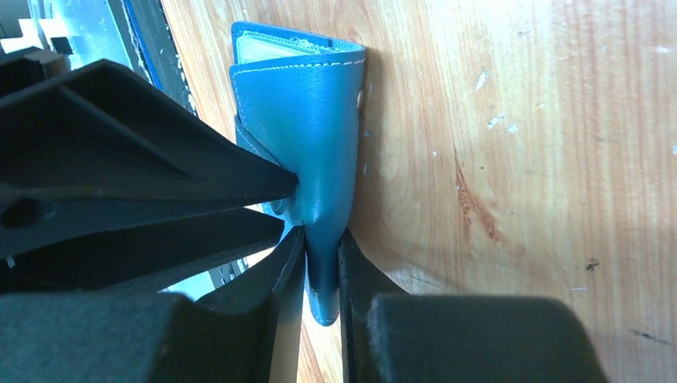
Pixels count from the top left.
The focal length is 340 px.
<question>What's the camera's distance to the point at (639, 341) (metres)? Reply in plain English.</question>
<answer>The depth of the point at (639, 341) is 0.079m.</answer>
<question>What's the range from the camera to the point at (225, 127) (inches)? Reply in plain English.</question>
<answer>The distance from the camera to the point at (225, 127) is 8.5in.</answer>
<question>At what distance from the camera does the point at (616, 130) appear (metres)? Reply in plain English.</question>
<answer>The point at (616, 130) is at a depth of 0.069m.</answer>
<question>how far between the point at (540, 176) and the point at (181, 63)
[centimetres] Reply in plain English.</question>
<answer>The real-world distance between the point at (540, 176) and the point at (181, 63) is approximately 23.3cm.</answer>
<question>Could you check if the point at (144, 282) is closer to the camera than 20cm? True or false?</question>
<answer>True.</answer>
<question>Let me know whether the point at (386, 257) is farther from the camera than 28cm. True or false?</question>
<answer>False.</answer>
